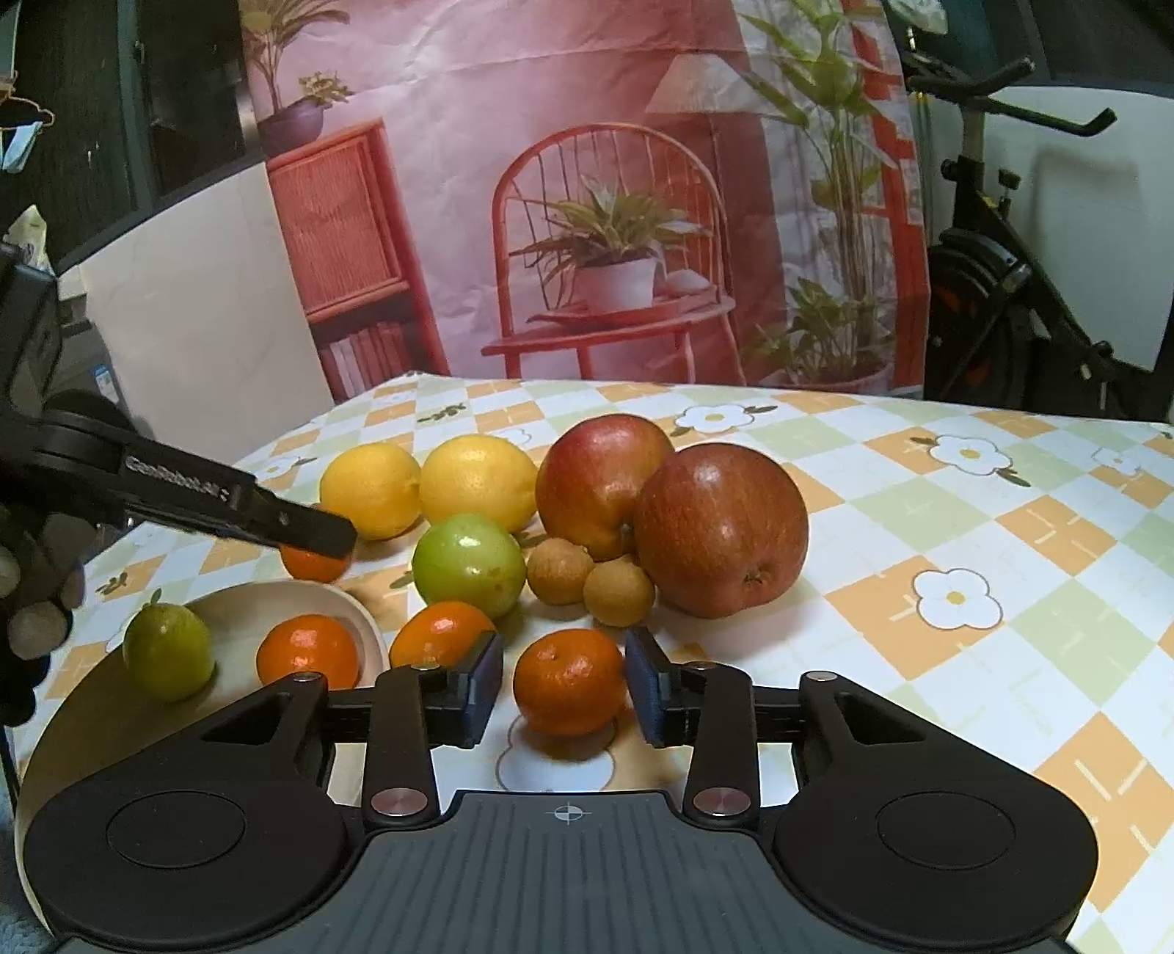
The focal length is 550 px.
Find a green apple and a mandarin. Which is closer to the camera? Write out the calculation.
Green apple: at (470, 566), depth ≈ 20.4 cm
Mandarin: at (309, 652), depth ≈ 17.9 cm
Compare the depths: 17.9 < 20.4
Answer: mandarin
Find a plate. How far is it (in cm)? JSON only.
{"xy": [345, 606], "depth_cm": 20.9}
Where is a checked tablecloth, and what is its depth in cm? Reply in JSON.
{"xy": [954, 514], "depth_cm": 21.8}
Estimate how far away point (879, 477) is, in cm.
26.2
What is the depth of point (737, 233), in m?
0.851
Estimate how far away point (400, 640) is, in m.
0.181
